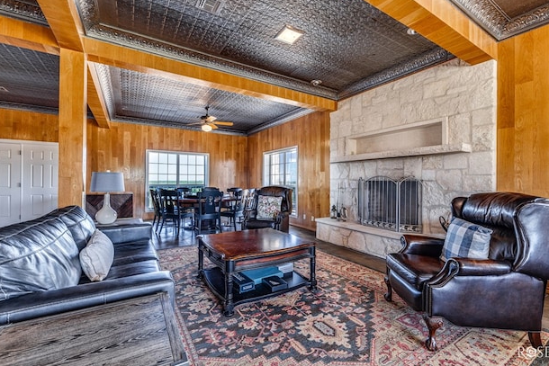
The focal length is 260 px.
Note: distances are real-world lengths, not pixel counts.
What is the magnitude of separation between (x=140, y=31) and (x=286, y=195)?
10.6 ft

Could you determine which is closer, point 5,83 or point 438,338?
point 438,338

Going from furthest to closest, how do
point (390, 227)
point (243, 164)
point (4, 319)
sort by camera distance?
point (243, 164) > point (390, 227) > point (4, 319)

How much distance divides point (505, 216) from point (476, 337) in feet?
3.11

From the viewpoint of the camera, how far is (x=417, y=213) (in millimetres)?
3716

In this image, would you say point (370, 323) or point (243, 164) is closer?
point (370, 323)

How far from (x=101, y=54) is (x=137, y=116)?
165 inches

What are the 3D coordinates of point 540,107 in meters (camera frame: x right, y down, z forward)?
(2.79, -0.79, 2.68)

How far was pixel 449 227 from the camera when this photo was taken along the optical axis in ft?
7.82

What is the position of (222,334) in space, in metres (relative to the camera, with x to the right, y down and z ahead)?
(-0.39, 1.14, 1.97)

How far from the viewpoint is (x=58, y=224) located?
1.93m

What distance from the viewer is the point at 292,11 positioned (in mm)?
2672

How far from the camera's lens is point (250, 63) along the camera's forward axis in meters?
3.84

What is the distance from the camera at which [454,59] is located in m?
3.30

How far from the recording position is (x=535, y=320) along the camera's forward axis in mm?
1817

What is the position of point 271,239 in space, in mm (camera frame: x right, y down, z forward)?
(-33, 620, 2853)

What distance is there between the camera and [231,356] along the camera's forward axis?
173 centimetres

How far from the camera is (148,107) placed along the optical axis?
603cm

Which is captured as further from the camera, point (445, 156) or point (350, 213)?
point (350, 213)

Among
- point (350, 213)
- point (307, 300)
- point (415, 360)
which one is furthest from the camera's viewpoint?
point (350, 213)

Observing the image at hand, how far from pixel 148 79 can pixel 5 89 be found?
2.95 meters

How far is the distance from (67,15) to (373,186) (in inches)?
170

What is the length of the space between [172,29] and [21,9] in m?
1.37
